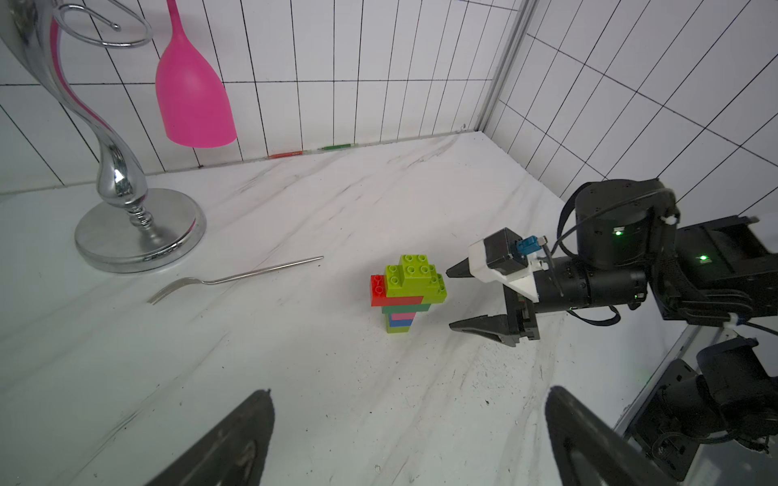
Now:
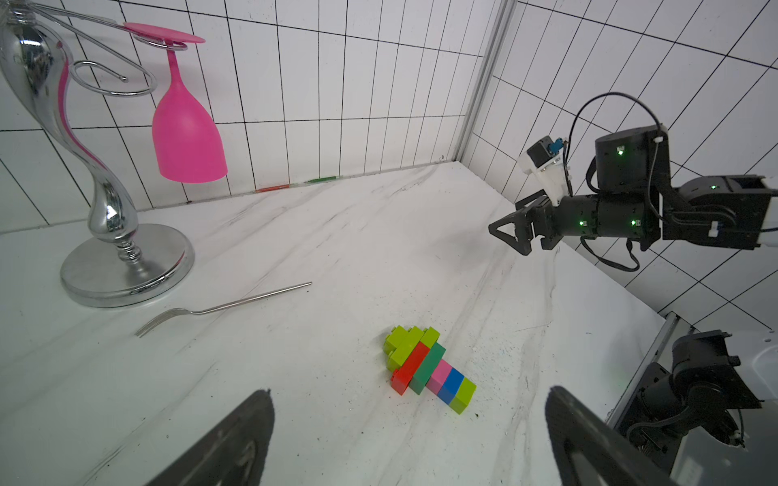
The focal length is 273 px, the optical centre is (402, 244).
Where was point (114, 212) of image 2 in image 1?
[122, 176]
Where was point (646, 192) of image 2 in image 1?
moved
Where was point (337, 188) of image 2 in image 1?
[352, 156]
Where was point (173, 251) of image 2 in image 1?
[184, 218]
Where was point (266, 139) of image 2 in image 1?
[278, 101]
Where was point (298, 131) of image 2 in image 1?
[311, 93]
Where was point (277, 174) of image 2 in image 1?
[289, 139]
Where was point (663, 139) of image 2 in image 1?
moved
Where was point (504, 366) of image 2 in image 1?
[518, 354]
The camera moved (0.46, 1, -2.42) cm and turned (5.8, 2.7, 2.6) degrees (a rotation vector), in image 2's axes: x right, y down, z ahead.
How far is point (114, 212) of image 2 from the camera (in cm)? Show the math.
In image 1: (122, 176)
Lens distortion: small
Without the rotation = (122, 176) rotated by (-5.8, -2.7, -2.6) degrees = (97, 215)
Disparity in x = 97 − 114 = -17 px
Pixels from centre = 97 − 402 = -305 px
Depth = (focal length × move right − pixels from centre × move ahead) ÷ disparity = (273 × 0.46 − (-305) × (-2.42)) ÷ (-17) = (125.58 − 738.1) ÷ (-17) = -612.52 ÷ (-17) = 36.0 cm
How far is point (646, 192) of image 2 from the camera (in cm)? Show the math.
In image 1: it moved, so can't triangulate
Depth by eye ≈ 31.2 cm
